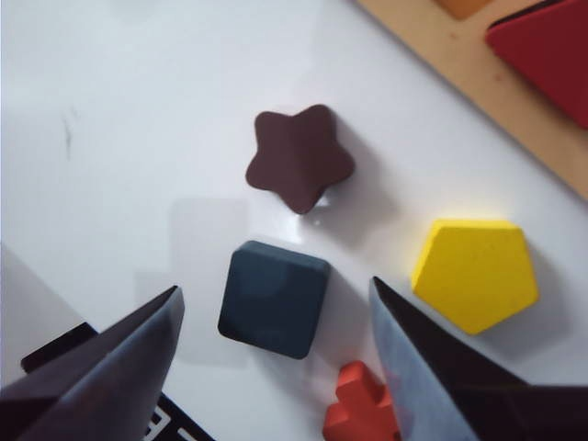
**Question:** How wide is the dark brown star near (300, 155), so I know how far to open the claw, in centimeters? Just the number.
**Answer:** 3.2

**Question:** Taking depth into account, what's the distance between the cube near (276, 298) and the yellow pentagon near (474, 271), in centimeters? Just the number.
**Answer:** 6.3

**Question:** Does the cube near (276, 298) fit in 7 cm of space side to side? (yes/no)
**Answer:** Yes

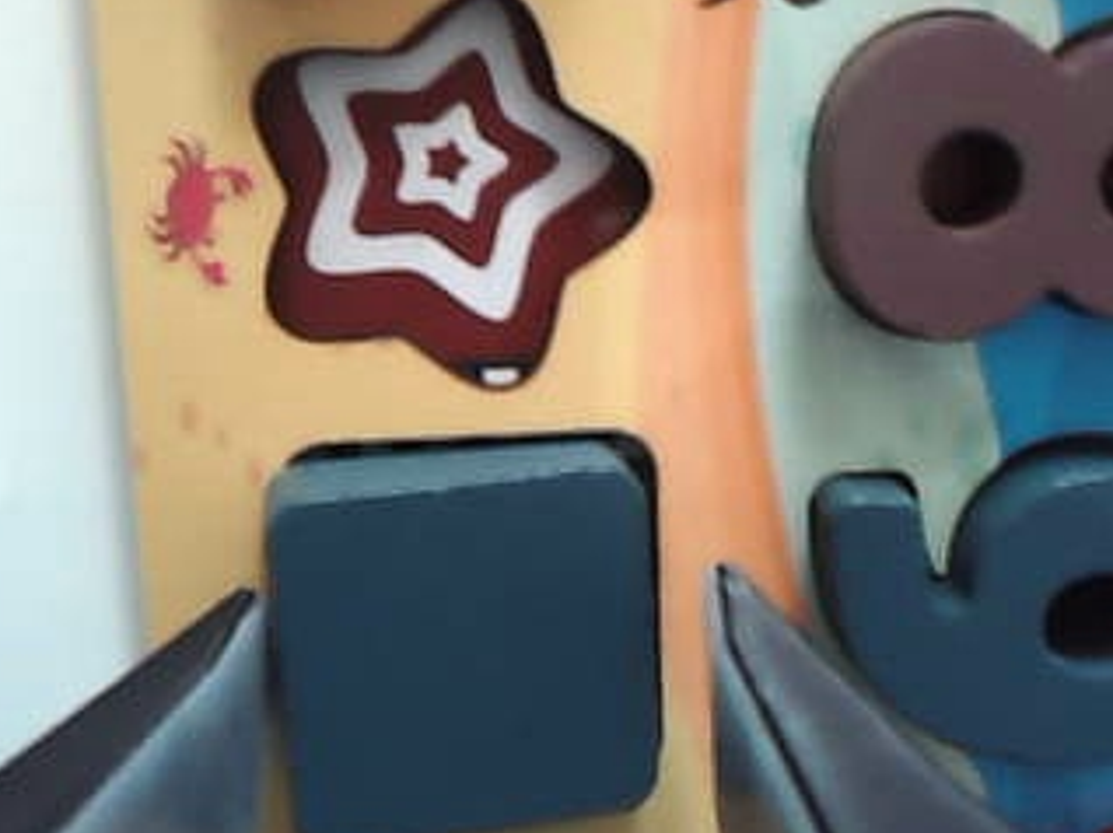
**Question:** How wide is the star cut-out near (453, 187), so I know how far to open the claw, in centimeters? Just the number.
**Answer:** 3.2

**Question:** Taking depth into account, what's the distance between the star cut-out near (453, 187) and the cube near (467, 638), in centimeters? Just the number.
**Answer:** 4.2

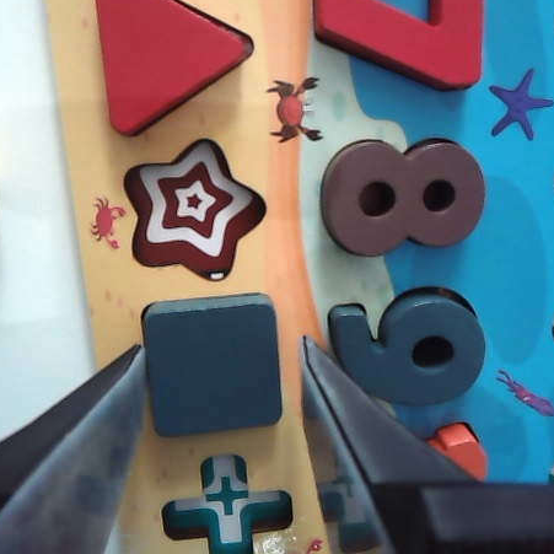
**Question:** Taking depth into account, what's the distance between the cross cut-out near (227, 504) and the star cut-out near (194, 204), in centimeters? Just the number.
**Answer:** 8.2

